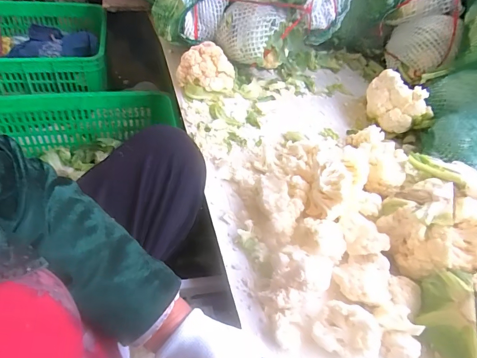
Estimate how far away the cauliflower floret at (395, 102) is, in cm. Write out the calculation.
Edges: (367, 87), (428, 123)
Real size ≈ 15.2 cm
Size in pixels = sqrt((428 - 367)^2 + (123 - 87)^2) = 71 px
Focal length ≈ 360 px
Depth = focal length * real size / size in pixels = 360 * 15.2 / 71 = 77.1 cm
